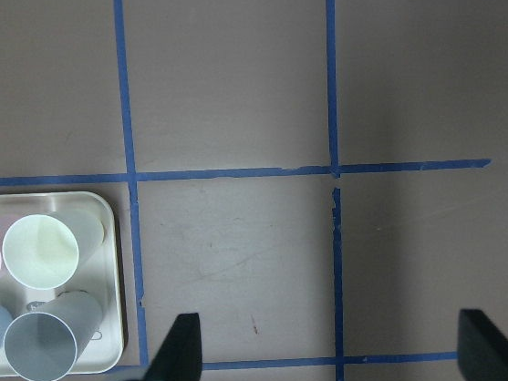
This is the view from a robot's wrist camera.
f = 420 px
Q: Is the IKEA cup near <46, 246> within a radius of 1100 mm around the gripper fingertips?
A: yes
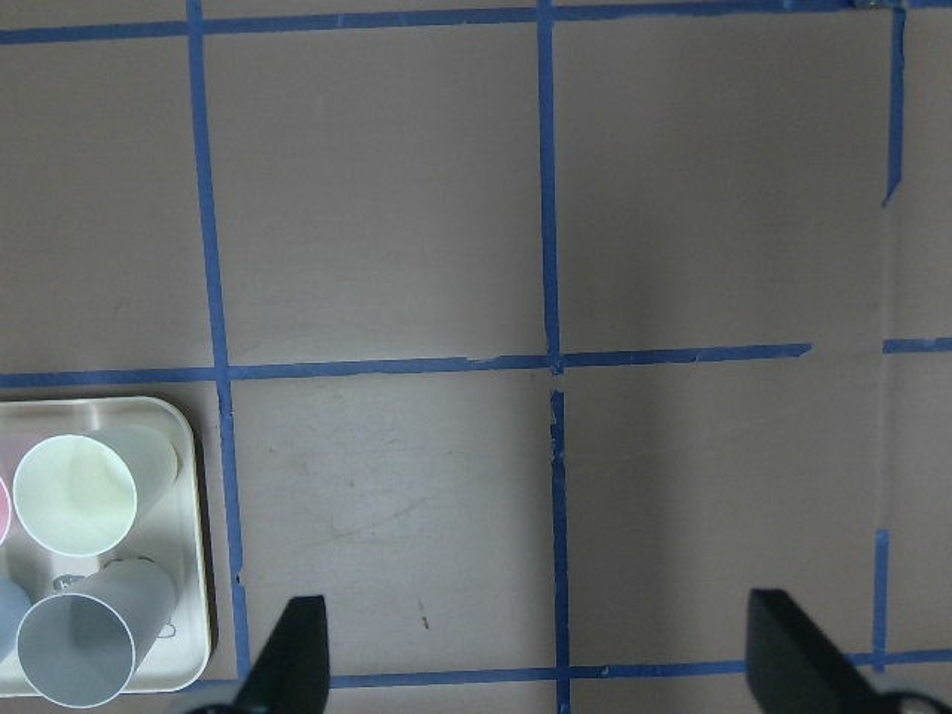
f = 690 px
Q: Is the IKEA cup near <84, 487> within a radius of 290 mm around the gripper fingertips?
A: no
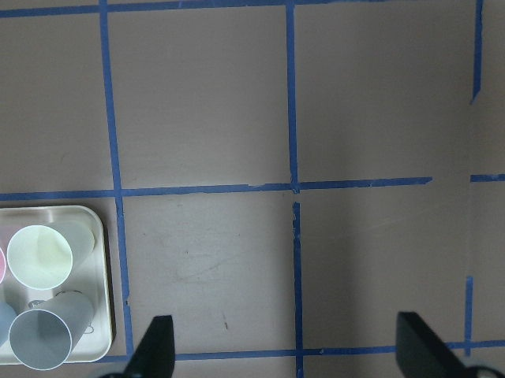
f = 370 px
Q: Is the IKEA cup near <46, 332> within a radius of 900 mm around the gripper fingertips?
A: yes
